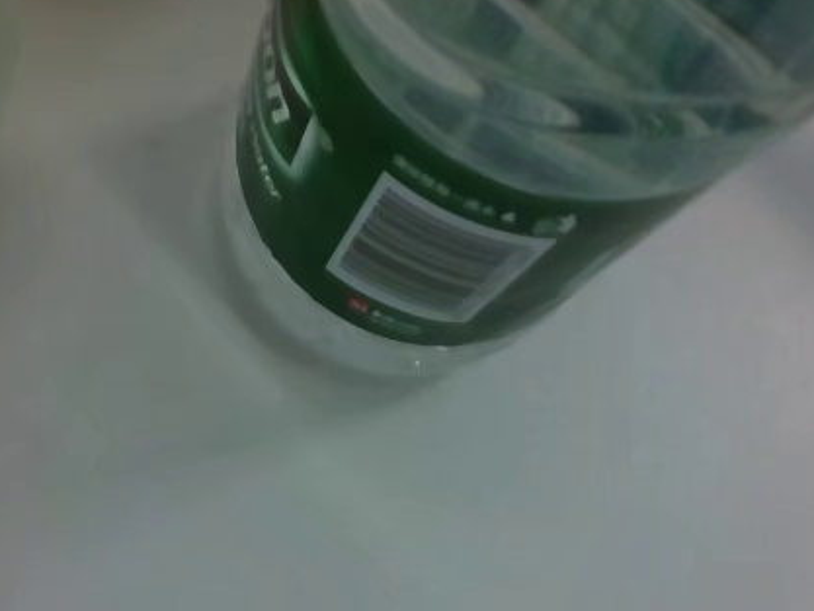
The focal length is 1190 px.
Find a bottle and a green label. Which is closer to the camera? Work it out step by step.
Bottle: at (451, 151), depth: about 12.7 cm
Green label: at (424, 250), depth: about 14.8 cm
Comparison: 12.7 < 14.8
Answer: bottle
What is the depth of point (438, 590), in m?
0.199
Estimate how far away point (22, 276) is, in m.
0.198
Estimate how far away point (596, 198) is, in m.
0.127
